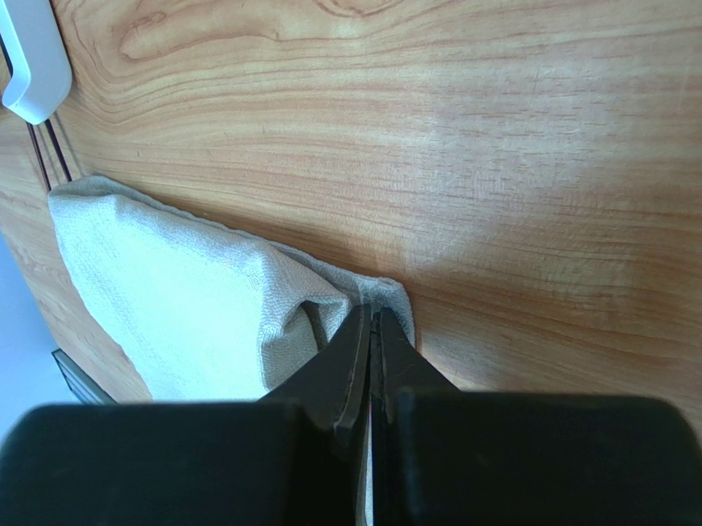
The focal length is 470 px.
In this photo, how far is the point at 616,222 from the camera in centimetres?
9.2

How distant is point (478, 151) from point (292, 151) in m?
0.067

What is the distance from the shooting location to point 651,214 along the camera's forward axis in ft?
0.284

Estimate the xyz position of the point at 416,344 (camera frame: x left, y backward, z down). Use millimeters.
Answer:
(-21, -149, 26)

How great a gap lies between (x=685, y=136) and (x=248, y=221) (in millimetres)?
149

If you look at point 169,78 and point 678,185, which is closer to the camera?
point 678,185

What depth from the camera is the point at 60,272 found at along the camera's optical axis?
489mm

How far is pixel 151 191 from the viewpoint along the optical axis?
246 mm

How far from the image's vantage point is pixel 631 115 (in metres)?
0.082

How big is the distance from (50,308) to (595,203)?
27.39 inches

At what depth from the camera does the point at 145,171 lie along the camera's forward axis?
239 mm

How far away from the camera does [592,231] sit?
3.77 inches

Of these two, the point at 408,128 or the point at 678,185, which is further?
the point at 408,128

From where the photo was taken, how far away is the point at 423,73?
0.108m

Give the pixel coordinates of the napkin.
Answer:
(183, 296)

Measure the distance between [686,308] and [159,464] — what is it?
9.7 centimetres

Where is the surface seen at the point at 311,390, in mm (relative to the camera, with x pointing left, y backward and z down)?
(7, -83, 22)

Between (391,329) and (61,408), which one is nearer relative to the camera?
(61,408)
